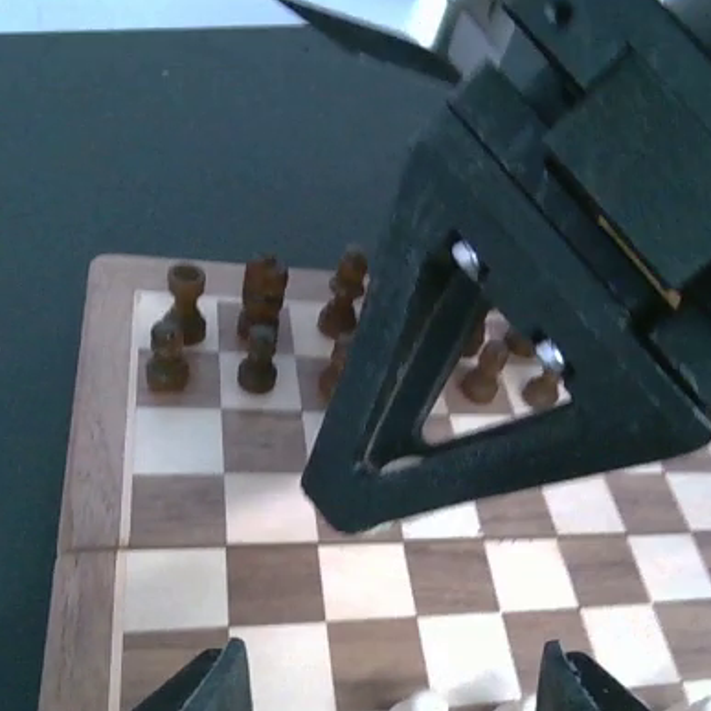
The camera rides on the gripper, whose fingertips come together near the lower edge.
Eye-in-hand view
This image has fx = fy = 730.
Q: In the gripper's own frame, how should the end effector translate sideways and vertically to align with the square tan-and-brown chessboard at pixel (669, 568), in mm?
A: right: 104 mm and down: 93 mm
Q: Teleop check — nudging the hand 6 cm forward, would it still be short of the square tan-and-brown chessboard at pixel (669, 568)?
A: yep
